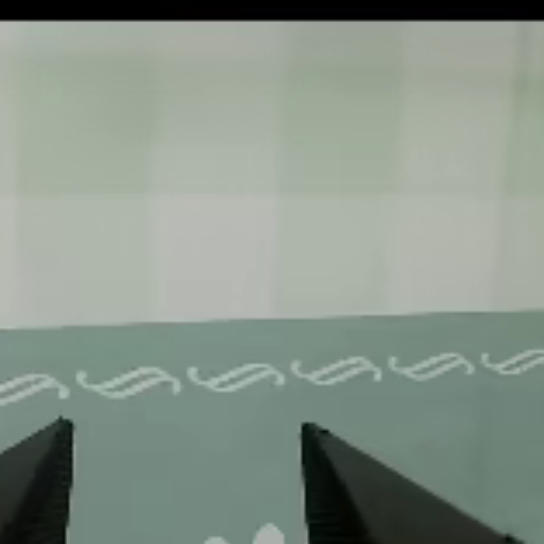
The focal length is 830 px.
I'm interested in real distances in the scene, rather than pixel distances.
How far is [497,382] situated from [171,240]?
5.07 inches

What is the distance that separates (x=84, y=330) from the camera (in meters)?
0.246

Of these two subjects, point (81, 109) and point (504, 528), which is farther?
point (504, 528)

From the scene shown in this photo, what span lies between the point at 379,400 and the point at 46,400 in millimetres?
111

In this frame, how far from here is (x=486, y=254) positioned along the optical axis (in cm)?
28.7

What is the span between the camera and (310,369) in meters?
0.272

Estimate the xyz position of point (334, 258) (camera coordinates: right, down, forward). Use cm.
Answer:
(2.0, -0.4, 26.9)

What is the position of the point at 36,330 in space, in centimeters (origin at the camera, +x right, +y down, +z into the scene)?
(-6.9, 1.7, 24.1)

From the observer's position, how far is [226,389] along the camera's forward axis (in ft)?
0.861

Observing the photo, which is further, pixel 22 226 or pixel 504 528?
pixel 504 528

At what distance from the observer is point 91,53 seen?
0.234 meters

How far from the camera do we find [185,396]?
258mm

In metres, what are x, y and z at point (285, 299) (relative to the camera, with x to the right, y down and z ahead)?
(0.004, 0.009, 0.266)

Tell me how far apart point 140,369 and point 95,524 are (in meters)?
0.052

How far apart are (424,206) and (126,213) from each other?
0.319 ft

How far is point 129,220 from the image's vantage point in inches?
9.66

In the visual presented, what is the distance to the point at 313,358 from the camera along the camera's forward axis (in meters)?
0.272

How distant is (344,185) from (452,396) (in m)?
0.085

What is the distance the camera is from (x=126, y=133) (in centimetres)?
24.1

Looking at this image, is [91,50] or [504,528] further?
[504,528]
